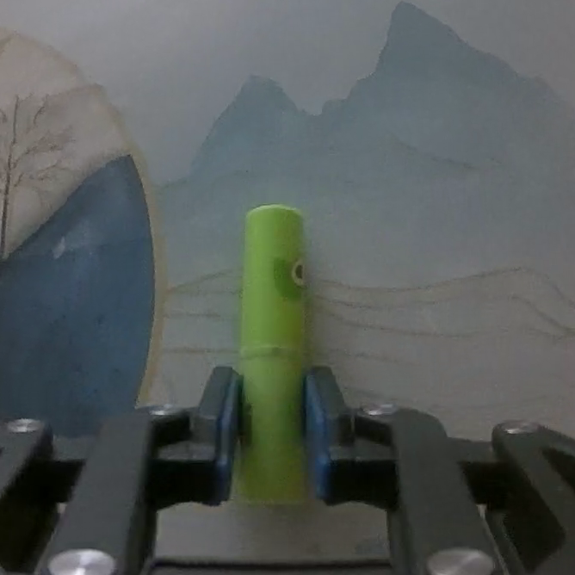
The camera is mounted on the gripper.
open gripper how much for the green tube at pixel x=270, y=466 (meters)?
0.015 m
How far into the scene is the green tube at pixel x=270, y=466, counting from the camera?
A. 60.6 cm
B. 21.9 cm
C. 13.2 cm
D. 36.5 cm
C
